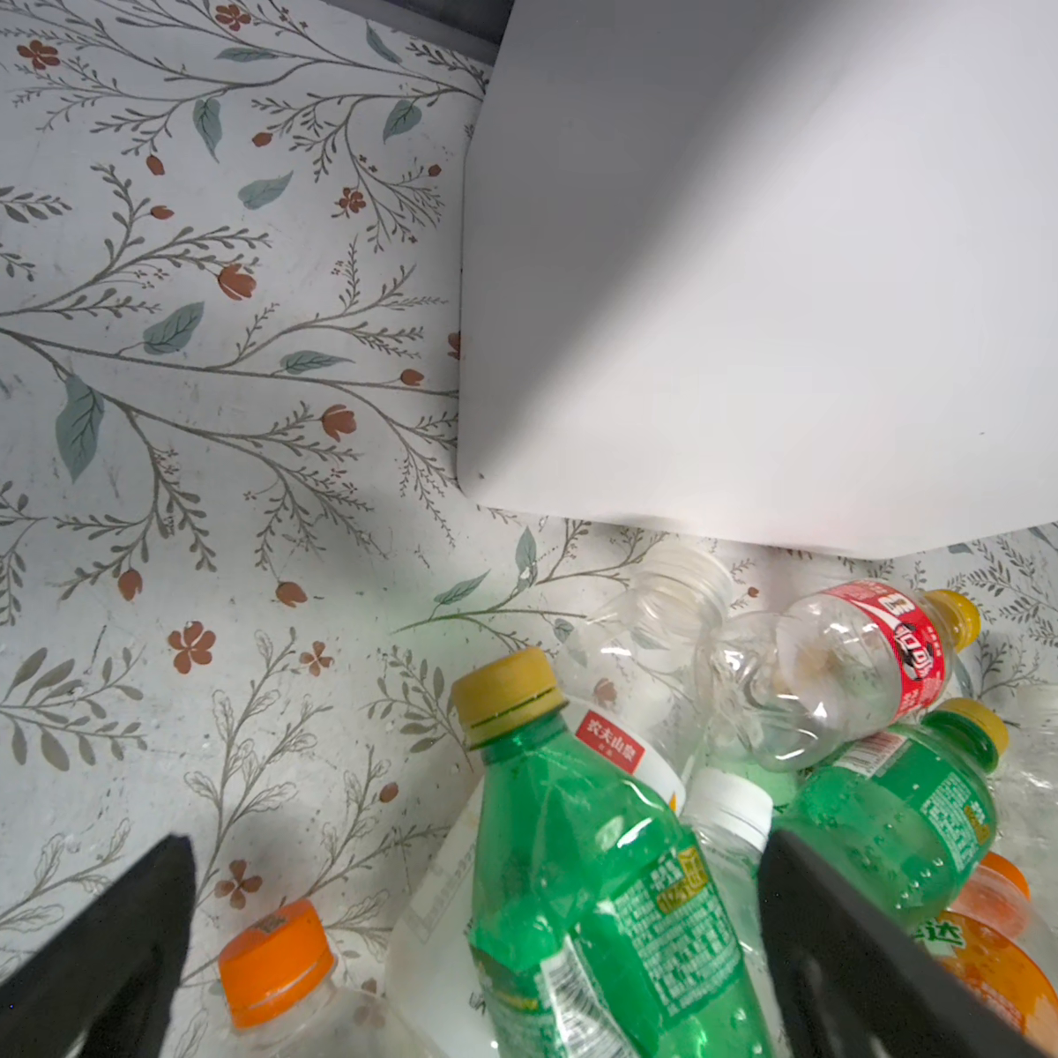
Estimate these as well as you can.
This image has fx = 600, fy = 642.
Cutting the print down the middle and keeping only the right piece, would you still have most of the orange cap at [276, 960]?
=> No
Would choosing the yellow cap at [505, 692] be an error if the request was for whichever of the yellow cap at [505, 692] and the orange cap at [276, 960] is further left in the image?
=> Yes
